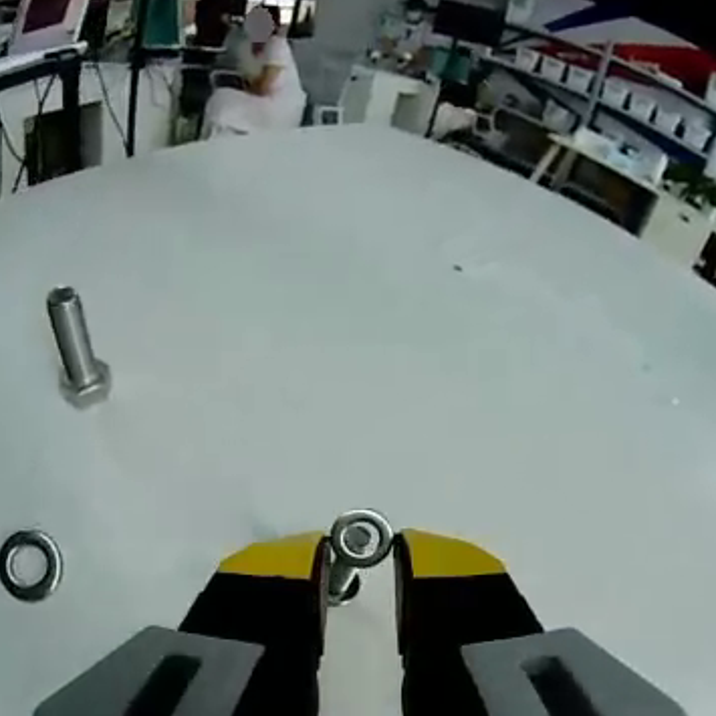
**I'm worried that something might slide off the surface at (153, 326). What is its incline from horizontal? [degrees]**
0°

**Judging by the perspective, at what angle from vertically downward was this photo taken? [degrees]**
49°

